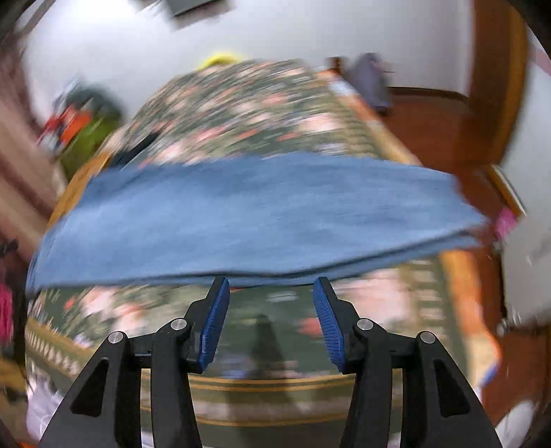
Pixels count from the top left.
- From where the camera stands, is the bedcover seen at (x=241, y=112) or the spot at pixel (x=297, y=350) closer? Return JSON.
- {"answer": "spot at pixel (x=297, y=350)"}
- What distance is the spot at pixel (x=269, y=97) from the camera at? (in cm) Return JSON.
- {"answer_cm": 44.9}
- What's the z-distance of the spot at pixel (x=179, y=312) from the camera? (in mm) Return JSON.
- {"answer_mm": 161}
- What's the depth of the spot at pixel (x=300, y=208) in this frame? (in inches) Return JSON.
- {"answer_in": 9.0}
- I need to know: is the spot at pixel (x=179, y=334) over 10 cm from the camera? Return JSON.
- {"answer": false}
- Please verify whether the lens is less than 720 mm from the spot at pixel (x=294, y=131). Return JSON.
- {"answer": true}
